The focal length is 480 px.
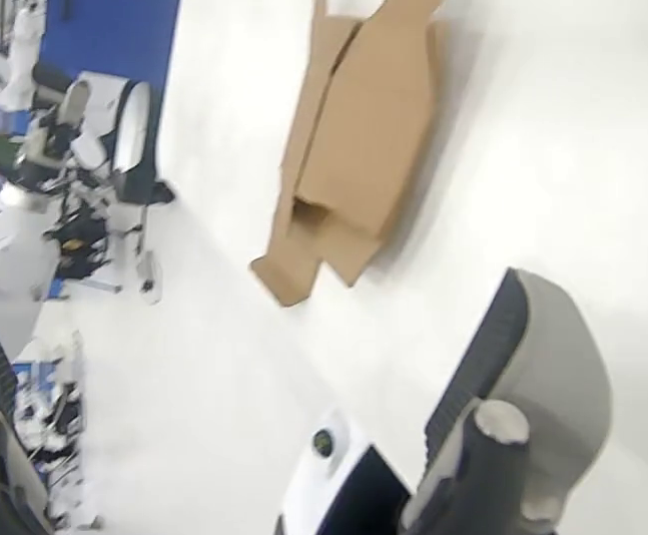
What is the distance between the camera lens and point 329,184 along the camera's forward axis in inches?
12.86

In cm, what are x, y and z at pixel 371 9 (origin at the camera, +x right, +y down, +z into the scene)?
(3.5, -17.7, 34.6)

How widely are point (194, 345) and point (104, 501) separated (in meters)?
2.365

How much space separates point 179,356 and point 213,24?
2086mm

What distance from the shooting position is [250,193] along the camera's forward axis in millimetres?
469

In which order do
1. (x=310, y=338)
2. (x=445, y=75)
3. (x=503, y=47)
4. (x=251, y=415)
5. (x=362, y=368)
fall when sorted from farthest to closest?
(x=251, y=415) → (x=310, y=338) → (x=362, y=368) → (x=445, y=75) → (x=503, y=47)

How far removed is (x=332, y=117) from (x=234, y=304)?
168.0 cm

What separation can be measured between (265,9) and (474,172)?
314 mm

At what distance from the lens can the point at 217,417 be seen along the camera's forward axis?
6.613 feet

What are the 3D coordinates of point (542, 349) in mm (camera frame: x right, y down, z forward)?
(38, 14, 94)

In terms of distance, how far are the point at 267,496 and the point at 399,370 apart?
5.016 ft

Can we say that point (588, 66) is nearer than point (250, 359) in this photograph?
Yes

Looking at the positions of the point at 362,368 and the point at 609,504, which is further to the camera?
the point at 362,368

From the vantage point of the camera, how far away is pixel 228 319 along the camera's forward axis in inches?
78.34

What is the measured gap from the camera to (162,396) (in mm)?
2603

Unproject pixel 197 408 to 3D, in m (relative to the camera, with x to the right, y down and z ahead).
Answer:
(-0.547, 0.654, 2.184)

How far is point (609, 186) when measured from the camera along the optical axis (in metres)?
0.220

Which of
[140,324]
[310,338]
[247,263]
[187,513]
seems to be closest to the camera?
[310,338]

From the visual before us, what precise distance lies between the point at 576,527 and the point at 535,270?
109 millimetres

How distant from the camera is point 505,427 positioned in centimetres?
8.4

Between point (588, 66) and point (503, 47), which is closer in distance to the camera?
point (588, 66)

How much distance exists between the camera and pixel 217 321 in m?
2.072

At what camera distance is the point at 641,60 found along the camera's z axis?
0.700ft
